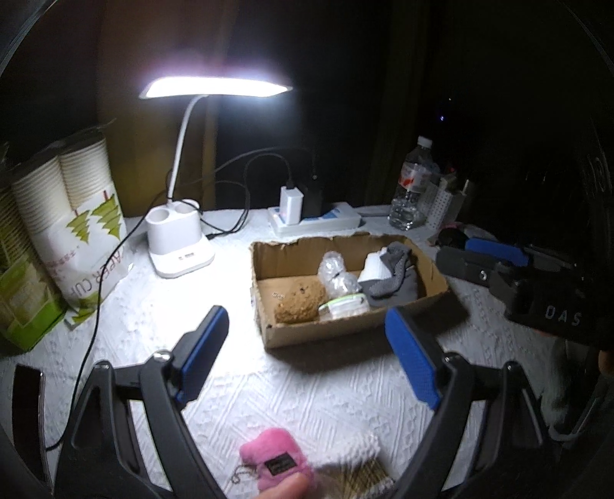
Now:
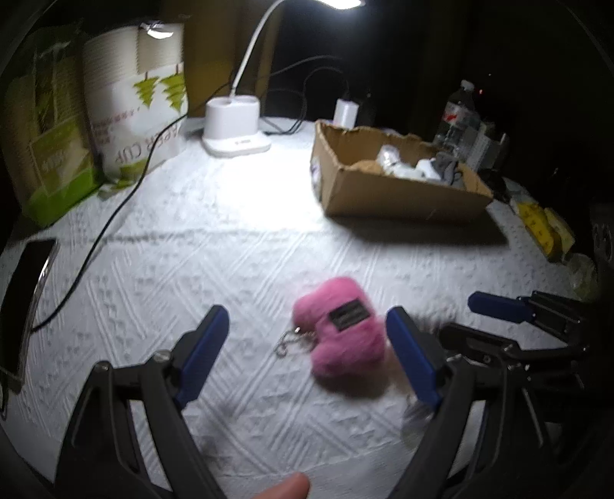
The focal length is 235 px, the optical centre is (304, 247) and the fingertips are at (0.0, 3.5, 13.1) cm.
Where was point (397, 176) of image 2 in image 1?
[332, 315]
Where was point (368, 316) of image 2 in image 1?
[295, 465]
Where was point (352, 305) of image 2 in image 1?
[282, 457]
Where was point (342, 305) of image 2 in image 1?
[274, 458]
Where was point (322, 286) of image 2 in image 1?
[259, 436]
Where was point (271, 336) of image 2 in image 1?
[227, 469]
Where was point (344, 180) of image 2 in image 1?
[274, 332]
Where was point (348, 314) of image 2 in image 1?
[279, 464]
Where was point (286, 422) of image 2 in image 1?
out of view
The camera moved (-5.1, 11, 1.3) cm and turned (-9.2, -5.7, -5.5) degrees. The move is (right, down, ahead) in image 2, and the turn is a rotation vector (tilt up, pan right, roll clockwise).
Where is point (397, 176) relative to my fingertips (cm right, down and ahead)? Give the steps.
Same point in image 1: (332, 315)
Lens distortion: too large to triangulate
Depth by eye ≈ 23.0 cm
Right of the camera ≈ 10.0 cm
Down from the camera ≈ -7.7 cm
Offset = (right, down, depth) - fingertips = (10.0, -7.7, 23.0) - (0.0, 3.5, 13.1) = (10.0, -11.2, 9.9) cm
Would the fingertips close on that exact spot? no
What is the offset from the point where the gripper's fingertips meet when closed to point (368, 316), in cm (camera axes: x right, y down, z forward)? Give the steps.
Same point in image 1: (295, 465)
Lens distortion: too large to triangulate
Depth by eye ≈ 14.5 cm
Right of the camera ≈ 4.2 cm
Down from the camera ≈ 4.4 cm
Offset = (right, down, depth) - fingertips = (4.2, 4.4, 14.5) - (0.0, 3.5, 13.1) = (4.2, 0.9, 1.4) cm
Would the fingertips close on that exact spot? maybe
